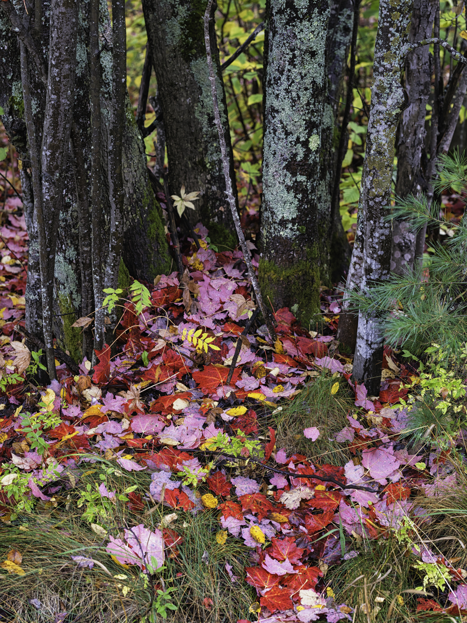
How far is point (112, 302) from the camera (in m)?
2.225
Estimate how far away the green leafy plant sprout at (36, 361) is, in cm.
245.9
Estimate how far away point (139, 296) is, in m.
2.277
